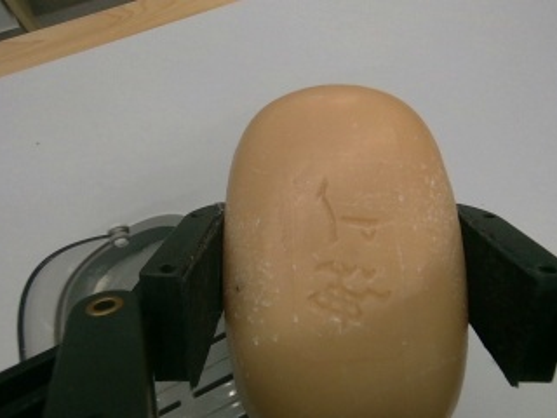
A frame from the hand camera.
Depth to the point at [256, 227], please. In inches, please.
3.0
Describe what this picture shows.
A black gripper holds an orange-tan bar of soap with engraved characters above a pale surface, with a clear slotted dish partly visible behind it.
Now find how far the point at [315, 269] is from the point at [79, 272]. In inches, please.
5.7
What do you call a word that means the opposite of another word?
A word that means the opposite of another is called an antonym.
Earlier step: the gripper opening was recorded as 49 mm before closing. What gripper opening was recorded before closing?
The recorded gripper opening was 49 mm.
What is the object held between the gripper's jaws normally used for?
Washing hands or body
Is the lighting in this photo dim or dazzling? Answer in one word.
Dim
